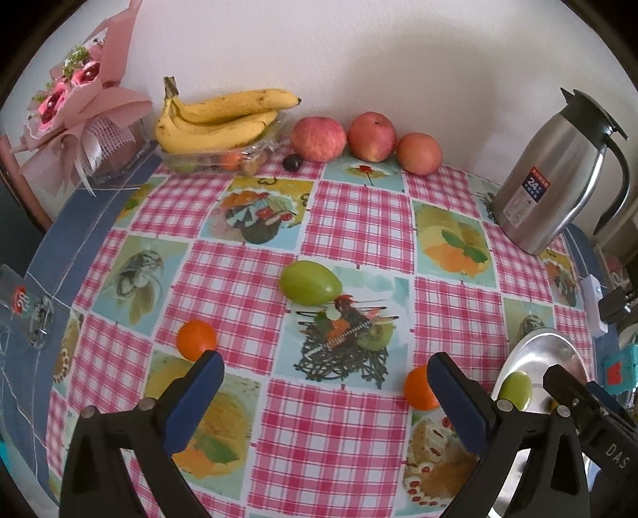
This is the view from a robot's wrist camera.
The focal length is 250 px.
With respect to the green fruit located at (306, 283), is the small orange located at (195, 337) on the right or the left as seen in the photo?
left
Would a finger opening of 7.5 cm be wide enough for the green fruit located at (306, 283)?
yep
